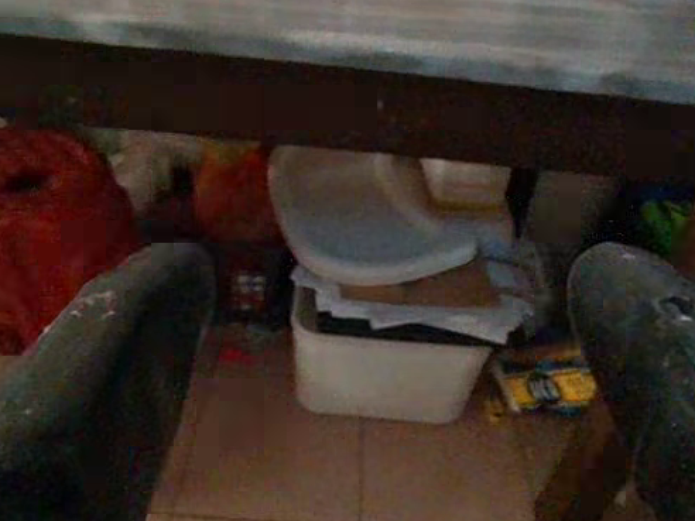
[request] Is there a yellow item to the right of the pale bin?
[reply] Yes, a yellow item with dark markings lies to the right of the bin.
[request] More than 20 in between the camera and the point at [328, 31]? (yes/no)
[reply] no
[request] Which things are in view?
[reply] Pale bin, curved white plastic object, papers, red material, yellow item, tiled floor, dark gripper fingers
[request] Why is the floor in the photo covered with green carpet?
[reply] The floor is not carpeted in green; it is covered with brownish tiles.
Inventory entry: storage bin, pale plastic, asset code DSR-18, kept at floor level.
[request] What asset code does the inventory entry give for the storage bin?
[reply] DSR-18
